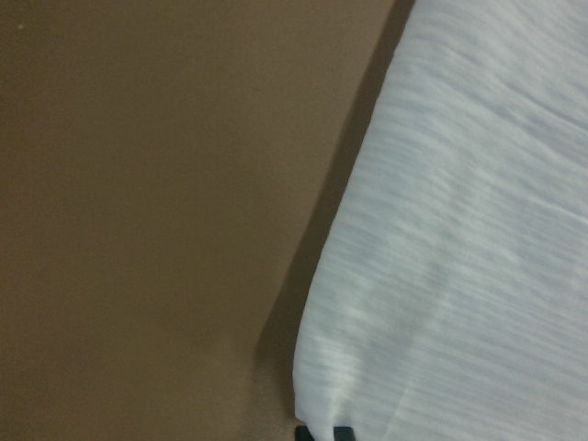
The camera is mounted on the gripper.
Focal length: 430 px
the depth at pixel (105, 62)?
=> Around 15.0 centimeters
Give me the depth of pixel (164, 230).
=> Around 15.4 centimeters
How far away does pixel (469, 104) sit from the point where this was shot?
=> Around 15.4 centimeters
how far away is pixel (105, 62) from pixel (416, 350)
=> Around 15.1 centimeters
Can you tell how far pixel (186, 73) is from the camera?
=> Around 15.2 centimeters
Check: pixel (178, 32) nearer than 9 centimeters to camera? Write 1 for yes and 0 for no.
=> 0
